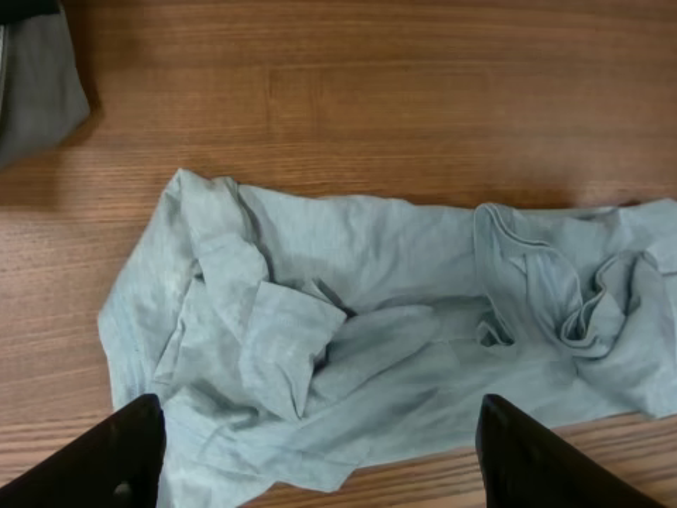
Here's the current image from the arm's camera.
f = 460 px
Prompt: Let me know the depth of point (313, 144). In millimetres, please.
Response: 320 millimetres

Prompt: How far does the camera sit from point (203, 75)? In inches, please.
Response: 11.9 inches

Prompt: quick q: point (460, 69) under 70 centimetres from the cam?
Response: yes

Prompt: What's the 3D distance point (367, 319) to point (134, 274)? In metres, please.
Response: 0.152 metres

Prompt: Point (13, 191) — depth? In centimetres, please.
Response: 27.2 centimetres

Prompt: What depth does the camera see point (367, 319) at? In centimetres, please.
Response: 31.0 centimetres

